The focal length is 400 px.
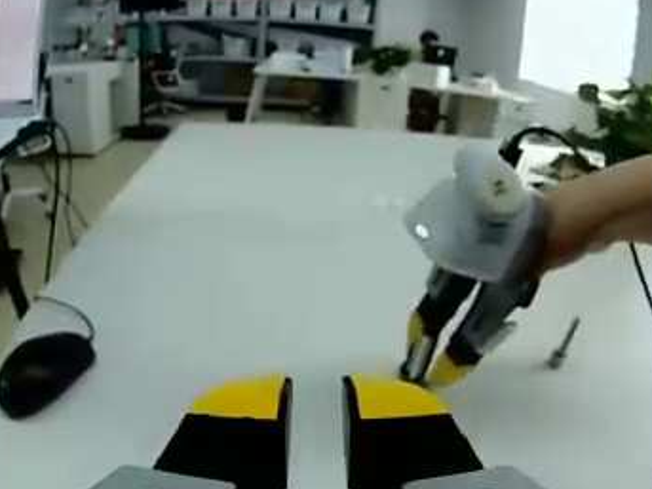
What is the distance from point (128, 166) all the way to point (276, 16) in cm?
295.9

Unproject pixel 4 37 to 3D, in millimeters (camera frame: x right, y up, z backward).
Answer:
(-440, 268, -363)

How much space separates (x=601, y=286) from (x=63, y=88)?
11.650ft

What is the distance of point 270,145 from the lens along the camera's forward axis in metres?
0.990

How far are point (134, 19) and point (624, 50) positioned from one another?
14.872 feet

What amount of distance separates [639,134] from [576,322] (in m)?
0.680

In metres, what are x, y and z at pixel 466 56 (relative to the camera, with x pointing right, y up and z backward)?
(2.004, 2.563, -4.942)

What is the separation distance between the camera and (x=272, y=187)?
741 mm

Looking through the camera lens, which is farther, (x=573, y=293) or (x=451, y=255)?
(x=573, y=293)

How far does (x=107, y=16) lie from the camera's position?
11.493 ft

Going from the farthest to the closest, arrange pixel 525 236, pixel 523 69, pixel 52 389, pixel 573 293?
pixel 523 69
pixel 573 293
pixel 52 389
pixel 525 236

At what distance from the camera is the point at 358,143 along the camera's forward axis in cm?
106.8

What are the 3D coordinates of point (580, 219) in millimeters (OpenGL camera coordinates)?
(168, 11, -227)

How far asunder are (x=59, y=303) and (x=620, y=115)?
120.2 cm

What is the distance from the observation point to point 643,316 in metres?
0.441

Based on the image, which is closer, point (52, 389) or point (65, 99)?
point (52, 389)

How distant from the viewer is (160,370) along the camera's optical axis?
1.110ft

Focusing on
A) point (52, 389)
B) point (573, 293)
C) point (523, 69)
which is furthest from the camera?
point (523, 69)

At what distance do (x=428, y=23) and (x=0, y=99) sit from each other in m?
5.496

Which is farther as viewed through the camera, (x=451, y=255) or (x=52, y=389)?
(x=52, y=389)

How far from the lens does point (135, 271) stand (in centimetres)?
46.5

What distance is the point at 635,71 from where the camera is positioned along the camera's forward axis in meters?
2.128

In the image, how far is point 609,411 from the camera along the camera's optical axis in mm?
308
